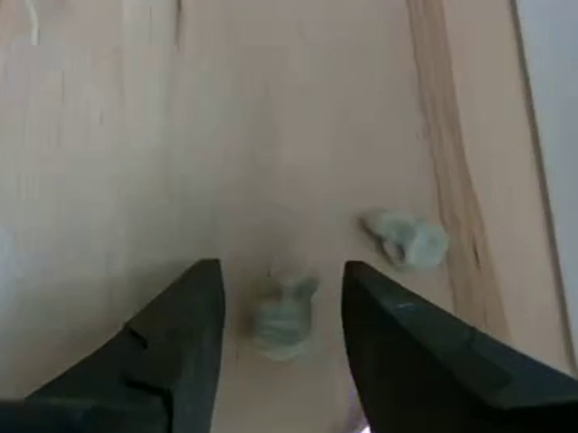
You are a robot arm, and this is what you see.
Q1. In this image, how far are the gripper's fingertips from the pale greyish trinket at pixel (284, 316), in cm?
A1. The gap is 0.6 cm.

